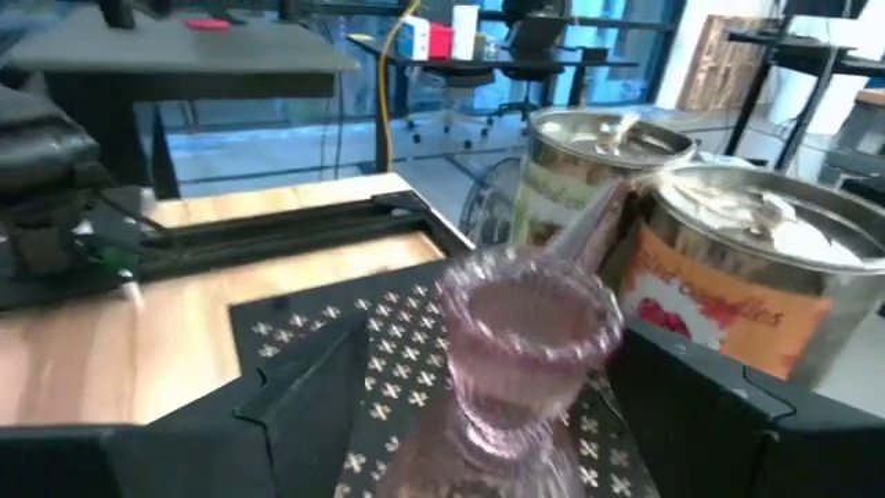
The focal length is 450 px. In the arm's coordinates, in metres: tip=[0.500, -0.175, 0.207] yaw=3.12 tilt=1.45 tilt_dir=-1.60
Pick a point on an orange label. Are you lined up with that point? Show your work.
Orange label: pixel (751, 320)
Going straight down, the gripper lands at: (494, 324)
Gap right in the image ≈ 0.079 m
Gap up in the image ≈ 0.018 m
Image right, in the arm's axes = (cos(yaw), sin(yaw)) = (cos(3.12), sin(3.12)) = (-1.000, 0.022)
Image up, in the arm's axes = (-sin(yaw), cos(yaw)) = (-0.022, -1.000)
Move = gap right * image right + gap up * image up = 0.079 * (-1.000, 0.022) + 0.018 * (-0.022, -1.000) = (-0.079, -0.016) m
Goal = tip + move = (0.500, -0.175) + (-0.079, -0.016) = (0.421, -0.191) m
Distance to move = sqrt((-0.079)^2 + (-0.016)^2) = 0.081 m
Lined up (within 0.02 m)? 0.081 >= 0.02, so no
